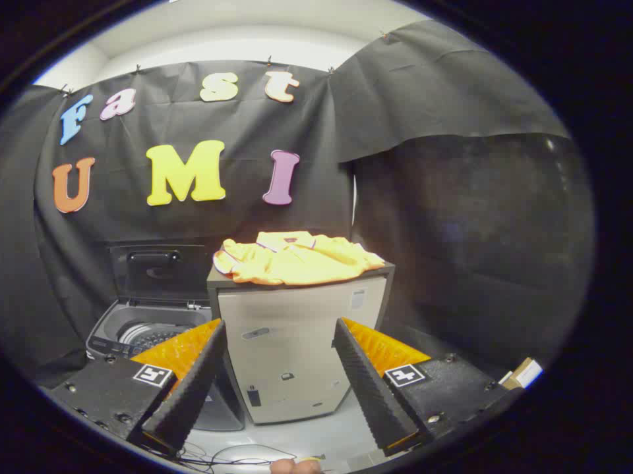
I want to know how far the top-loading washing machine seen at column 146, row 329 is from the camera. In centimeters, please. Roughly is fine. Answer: 51 centimeters
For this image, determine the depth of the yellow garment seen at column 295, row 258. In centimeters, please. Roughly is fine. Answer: 48 centimeters
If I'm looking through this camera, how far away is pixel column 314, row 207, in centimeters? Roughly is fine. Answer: 107 centimeters
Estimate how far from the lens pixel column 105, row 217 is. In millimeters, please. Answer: 644 millimeters
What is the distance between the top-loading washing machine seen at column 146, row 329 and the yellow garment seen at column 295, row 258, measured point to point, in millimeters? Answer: 624 millimeters
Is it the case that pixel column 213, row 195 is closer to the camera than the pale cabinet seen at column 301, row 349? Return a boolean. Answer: false
